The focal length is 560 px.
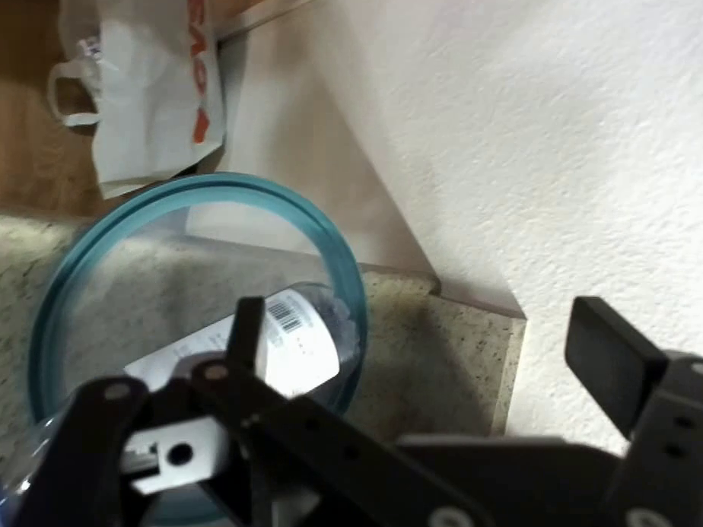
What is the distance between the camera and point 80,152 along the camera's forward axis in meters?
1.116

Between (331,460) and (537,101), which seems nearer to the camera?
(331,460)

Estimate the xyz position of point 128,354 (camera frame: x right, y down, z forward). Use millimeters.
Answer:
(-158, 65, 386)

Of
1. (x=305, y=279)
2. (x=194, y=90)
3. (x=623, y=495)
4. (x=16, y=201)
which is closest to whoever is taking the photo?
(x=623, y=495)

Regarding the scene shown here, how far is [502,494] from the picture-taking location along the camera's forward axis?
0.086 meters

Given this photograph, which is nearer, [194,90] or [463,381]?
[463,381]

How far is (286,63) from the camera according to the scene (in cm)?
87.9

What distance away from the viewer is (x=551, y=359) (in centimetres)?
41.8

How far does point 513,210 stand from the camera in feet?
1.514

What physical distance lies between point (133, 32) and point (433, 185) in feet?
1.937

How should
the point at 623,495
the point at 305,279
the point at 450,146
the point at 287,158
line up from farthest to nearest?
the point at 287,158
the point at 450,146
the point at 305,279
the point at 623,495

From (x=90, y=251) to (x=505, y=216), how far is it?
0.318m

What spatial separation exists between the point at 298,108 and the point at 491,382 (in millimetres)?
543

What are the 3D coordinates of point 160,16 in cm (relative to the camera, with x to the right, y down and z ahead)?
(-30.6, -39.6, 87.8)

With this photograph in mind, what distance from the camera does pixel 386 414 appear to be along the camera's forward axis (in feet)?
1.690

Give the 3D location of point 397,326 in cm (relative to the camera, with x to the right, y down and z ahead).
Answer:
(4.1, 5.7, 50.4)

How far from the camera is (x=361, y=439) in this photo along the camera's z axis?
0.088 meters

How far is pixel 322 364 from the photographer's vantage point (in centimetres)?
37.9

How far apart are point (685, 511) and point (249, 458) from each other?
63 millimetres

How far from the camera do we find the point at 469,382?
17.98 inches

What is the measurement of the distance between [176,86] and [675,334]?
821mm

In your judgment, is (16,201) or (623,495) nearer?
(623,495)

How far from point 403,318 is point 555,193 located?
6.49 inches
